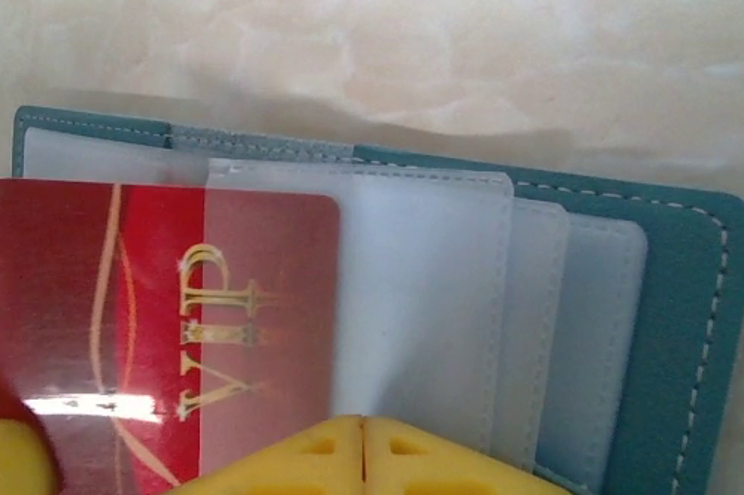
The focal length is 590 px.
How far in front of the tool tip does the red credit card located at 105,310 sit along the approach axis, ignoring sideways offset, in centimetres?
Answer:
About 0.9 centimetres, forward only.
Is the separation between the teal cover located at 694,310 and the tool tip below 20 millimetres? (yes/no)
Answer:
no
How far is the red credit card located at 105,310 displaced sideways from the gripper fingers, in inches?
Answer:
Just about 1.6 inches left.
